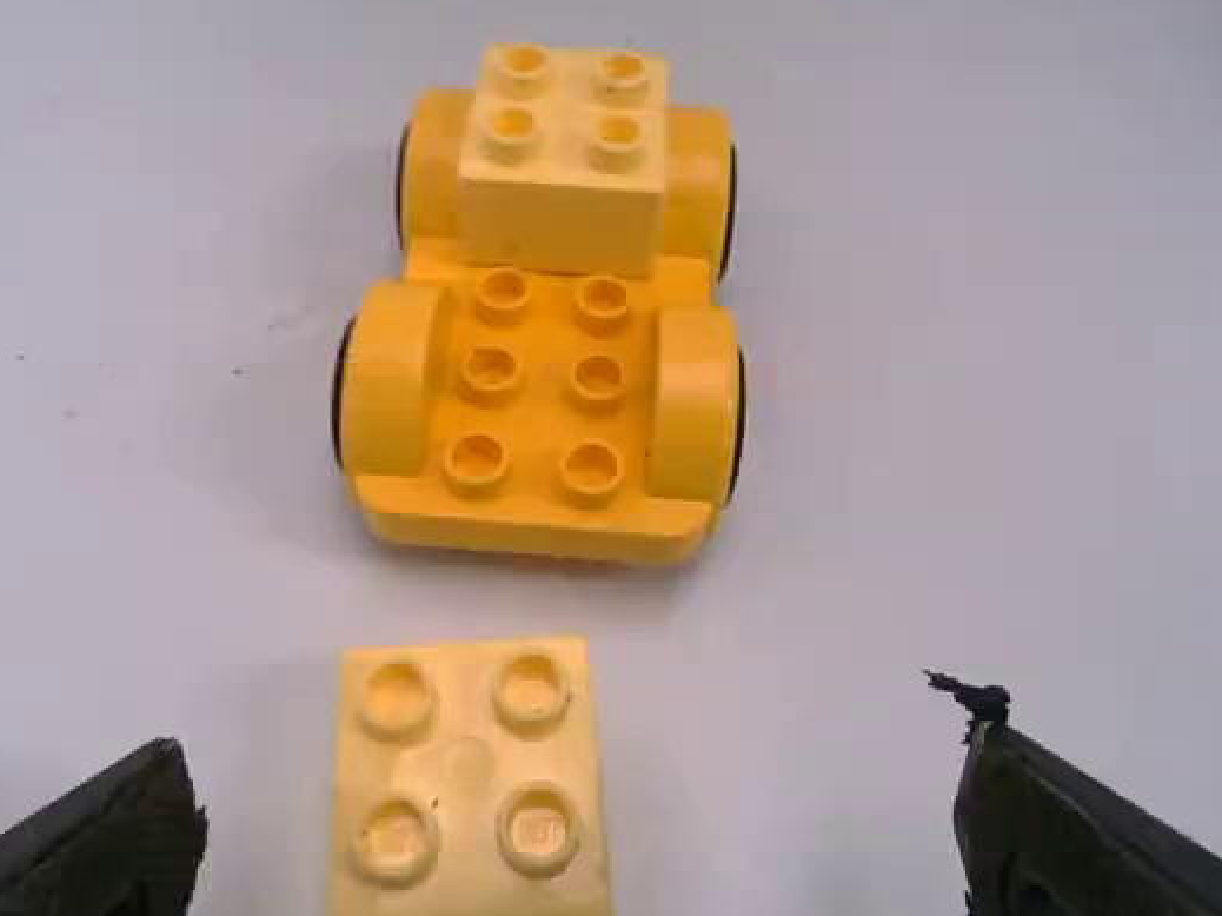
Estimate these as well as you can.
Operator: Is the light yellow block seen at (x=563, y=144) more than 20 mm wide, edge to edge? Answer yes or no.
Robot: Yes
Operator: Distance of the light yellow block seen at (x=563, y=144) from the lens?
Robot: 142 mm
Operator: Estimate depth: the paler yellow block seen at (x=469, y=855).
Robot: 103 mm
